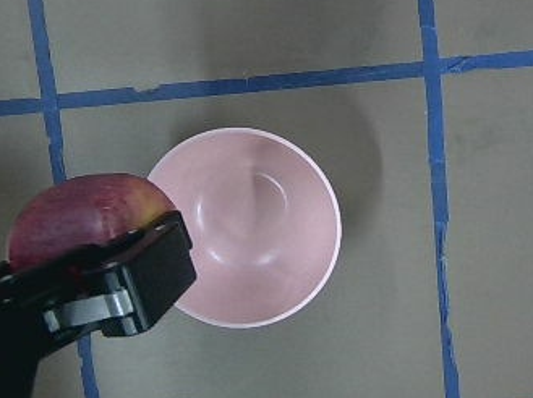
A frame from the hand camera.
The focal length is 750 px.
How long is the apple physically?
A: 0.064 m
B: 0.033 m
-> A
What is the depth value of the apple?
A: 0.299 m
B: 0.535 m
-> A
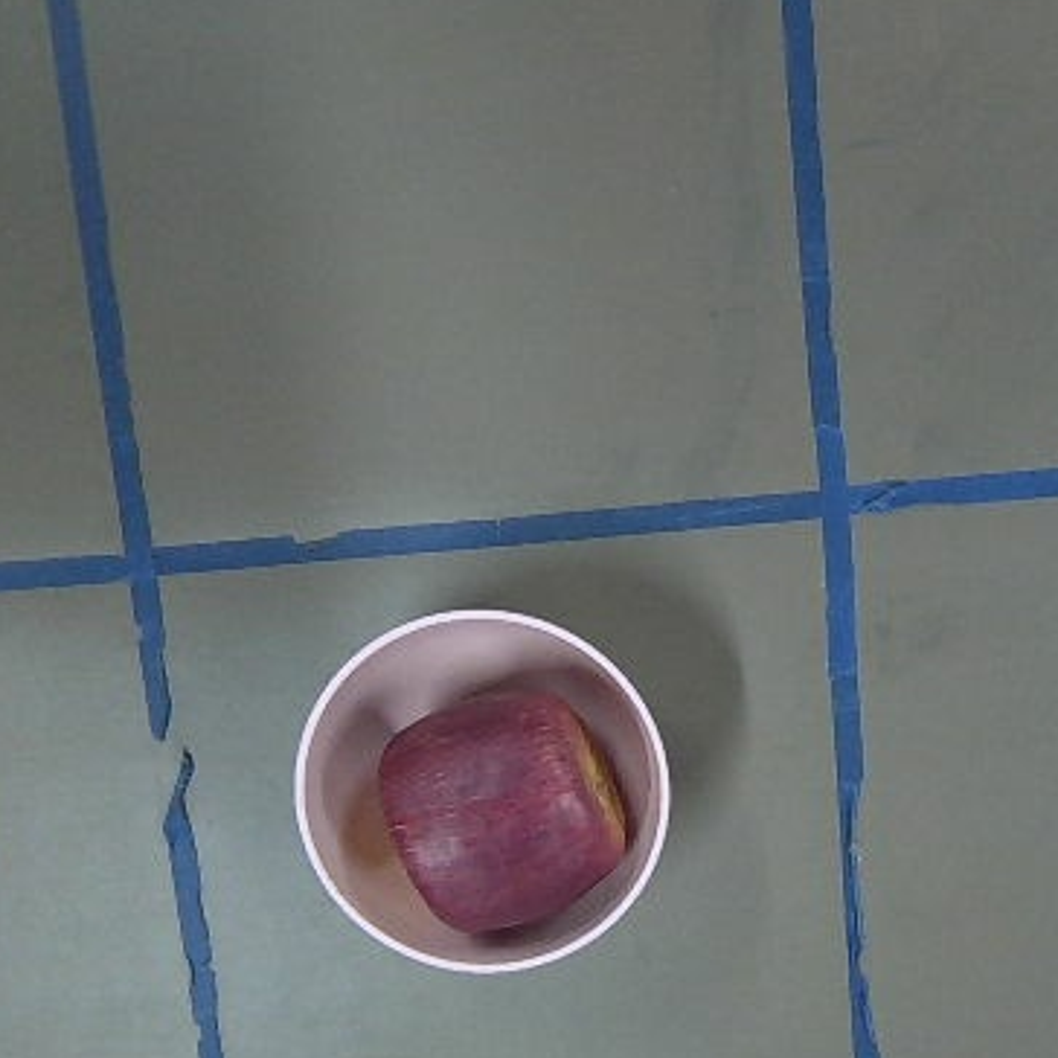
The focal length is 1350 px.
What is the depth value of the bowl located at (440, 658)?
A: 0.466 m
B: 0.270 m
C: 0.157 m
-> A
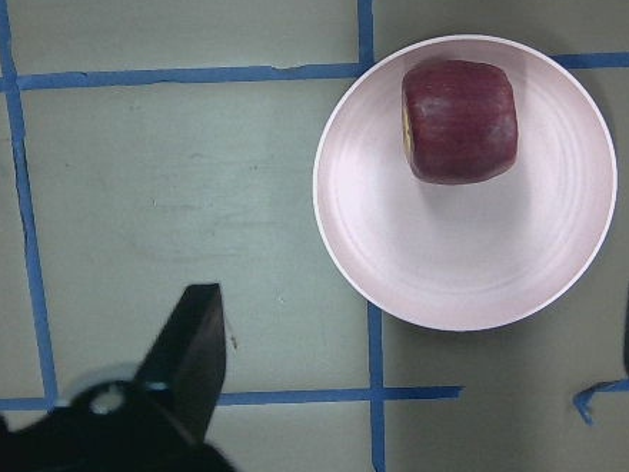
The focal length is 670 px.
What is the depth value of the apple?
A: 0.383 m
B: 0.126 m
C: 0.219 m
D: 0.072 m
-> A
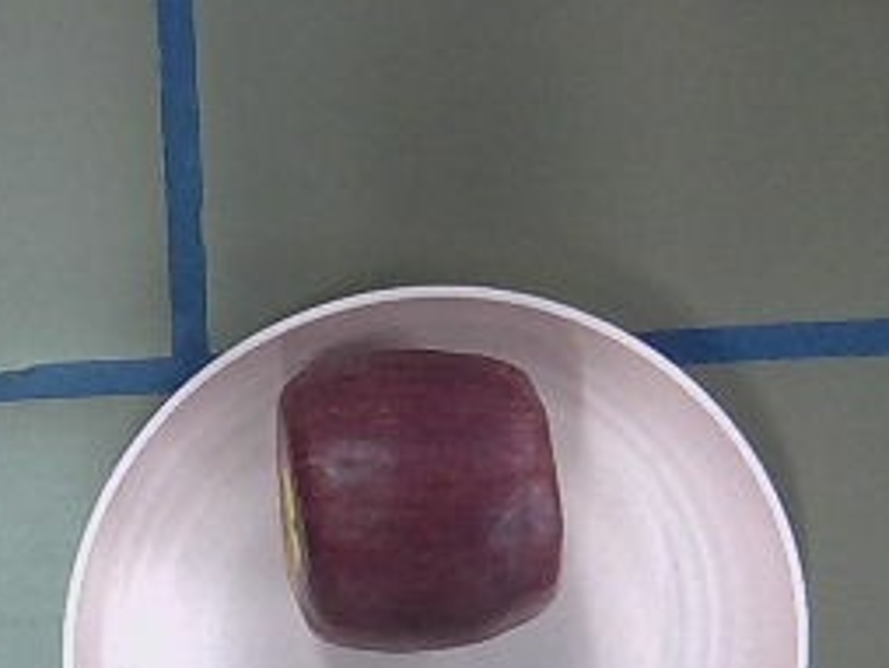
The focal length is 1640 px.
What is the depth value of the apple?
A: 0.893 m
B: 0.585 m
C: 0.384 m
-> C
